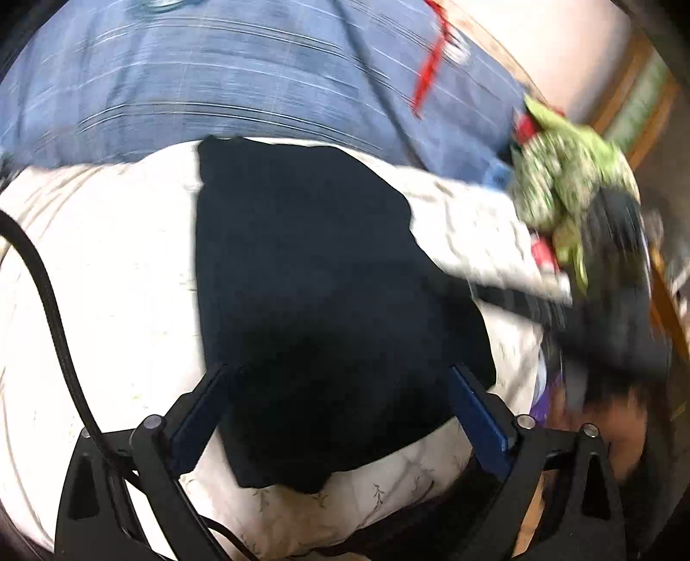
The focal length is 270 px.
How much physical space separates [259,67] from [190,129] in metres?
0.151

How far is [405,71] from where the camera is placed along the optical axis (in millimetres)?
389

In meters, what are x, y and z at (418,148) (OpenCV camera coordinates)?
(0.168, -0.306, 0.499)

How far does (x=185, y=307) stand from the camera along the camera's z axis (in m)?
0.199

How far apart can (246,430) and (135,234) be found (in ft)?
0.739

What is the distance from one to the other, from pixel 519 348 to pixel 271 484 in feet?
1.245

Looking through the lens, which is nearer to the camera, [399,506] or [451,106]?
[399,506]

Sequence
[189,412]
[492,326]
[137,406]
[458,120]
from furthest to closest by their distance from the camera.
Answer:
[458,120] > [492,326] > [137,406] > [189,412]

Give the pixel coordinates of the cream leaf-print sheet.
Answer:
(99, 276)

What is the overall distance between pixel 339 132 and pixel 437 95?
261mm

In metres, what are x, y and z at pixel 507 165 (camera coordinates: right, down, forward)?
(0.490, -0.365, 0.607)

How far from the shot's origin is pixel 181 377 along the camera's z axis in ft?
0.555

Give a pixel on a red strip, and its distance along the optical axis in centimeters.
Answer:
(431,73), 40.4 centimeters

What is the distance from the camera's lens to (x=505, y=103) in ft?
1.712

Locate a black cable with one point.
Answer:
[47,294]

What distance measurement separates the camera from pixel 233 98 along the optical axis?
0.320 metres

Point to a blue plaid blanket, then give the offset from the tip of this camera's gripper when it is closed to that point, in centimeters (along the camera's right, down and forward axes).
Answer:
(242, 73), offset (-15.8, -38.3, 16.8)

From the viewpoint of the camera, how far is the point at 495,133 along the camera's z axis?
1.916ft

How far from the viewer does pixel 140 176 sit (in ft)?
0.899

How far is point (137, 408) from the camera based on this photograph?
139 mm

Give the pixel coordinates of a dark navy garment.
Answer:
(311, 276)

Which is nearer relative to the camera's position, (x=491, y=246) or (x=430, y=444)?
(x=430, y=444)
